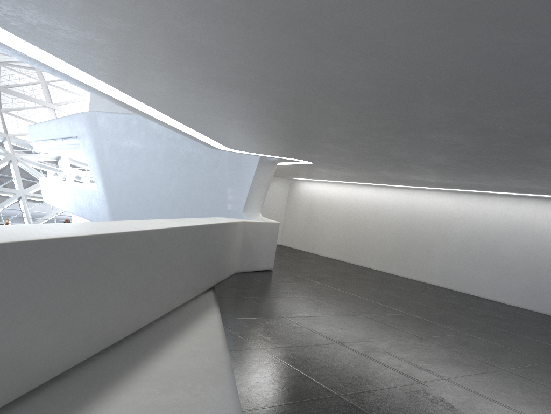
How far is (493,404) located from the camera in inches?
267

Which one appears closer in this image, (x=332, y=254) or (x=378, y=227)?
(x=378, y=227)

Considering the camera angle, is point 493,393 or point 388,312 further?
point 388,312

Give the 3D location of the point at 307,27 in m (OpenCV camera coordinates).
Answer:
(0.27, -1.50, 3.98)

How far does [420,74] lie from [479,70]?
0.57 m

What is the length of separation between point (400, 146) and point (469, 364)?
4420 millimetres

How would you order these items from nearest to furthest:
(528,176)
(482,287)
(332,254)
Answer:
(528,176)
(482,287)
(332,254)

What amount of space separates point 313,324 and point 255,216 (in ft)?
29.4

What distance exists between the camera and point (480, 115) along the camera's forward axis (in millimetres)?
6389

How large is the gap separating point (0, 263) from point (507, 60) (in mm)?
4962

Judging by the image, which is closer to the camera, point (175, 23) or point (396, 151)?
point (175, 23)

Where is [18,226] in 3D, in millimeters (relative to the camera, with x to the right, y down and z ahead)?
(-3090, 236, 5740)

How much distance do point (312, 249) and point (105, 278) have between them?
1942cm

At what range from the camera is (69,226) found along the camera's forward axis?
650 centimetres

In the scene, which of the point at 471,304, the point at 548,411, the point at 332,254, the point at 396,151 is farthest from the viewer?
the point at 332,254

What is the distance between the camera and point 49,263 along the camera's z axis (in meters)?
5.21

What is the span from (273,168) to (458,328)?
866 centimetres

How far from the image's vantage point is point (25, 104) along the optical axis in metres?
49.8

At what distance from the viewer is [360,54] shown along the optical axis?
448 cm

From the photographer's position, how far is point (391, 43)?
4132mm

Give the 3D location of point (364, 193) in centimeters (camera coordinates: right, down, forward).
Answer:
(425, -63, 2291)

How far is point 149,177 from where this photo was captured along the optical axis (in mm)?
22987

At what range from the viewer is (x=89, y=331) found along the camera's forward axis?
629 centimetres
